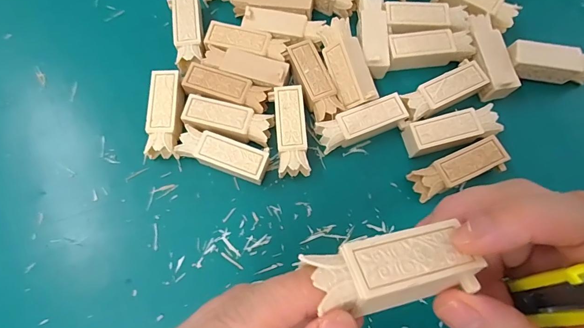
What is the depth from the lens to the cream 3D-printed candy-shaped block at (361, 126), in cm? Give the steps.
Edges: (319, 140), (405, 106)
Physical span parallel to the image plane ≈ 6.4 cm
Span in pixels = √((405 − 319)² + (140 − 106)²) = 92 px
Focal length ≈ 370 px
Distance = focal length × physical span / span in pixels = 370 × 6.4 / 92 = 25.7 cm
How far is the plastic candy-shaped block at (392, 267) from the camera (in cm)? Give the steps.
Edges: (322, 298), (486, 265)
Physical span parallel to the image plane ≈ 5.7 cm
Span in pixels = √((486 − 322)² + (298 − 265)²) = 167 px
Distance = focal length × physical span / span in pixels = 370 × 5.7 / 167 = 12.6 cm
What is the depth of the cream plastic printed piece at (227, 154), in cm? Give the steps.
Edges: (179, 137), (266, 169)
Physical span parallel to the image plane ≈ 6.3 cm
Span in pixels = √((266 − 179)² + (169 − 137)²) = 93 px
Distance = focal length × physical span / span in pixels = 370 × 6.3 / 93 = 25.1 cm
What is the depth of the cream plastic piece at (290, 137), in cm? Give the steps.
Edges: (285, 86), (295, 176)
Physical span parallel to the image plane ≈ 6.3 cm
Span in pixels = √((295 − 285)² + (176 − 86)²) = 91 px
Distance = focal length × physical span / span in pixels = 370 × 6.3 / 91 = 25.6 cm
